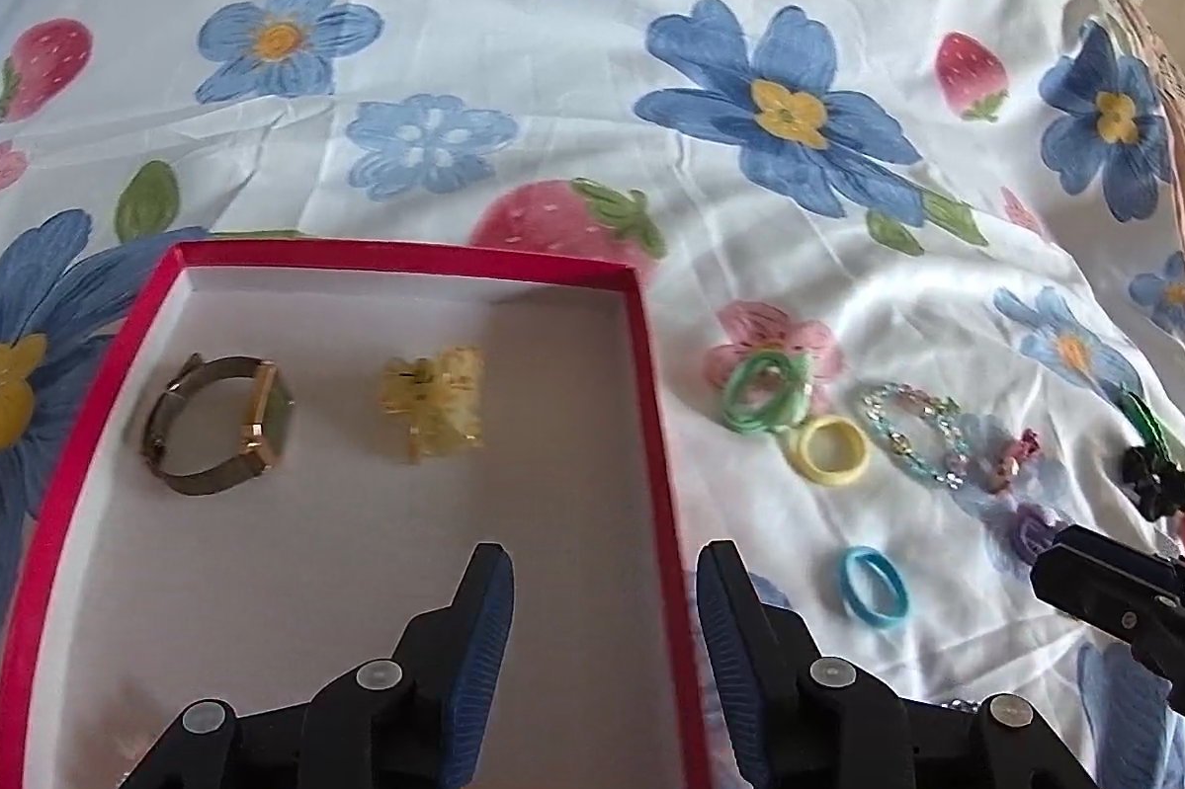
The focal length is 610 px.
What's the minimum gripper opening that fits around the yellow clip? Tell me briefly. I'd say 3.4 centimeters.
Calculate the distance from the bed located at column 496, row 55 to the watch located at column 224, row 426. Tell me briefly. About 35.8 centimeters.
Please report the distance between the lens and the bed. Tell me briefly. Estimated at 41.4 centimeters.
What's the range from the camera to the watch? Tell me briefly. The watch sits about 19.9 centimeters away.
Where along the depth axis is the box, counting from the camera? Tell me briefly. Estimated at 16.7 centimeters.
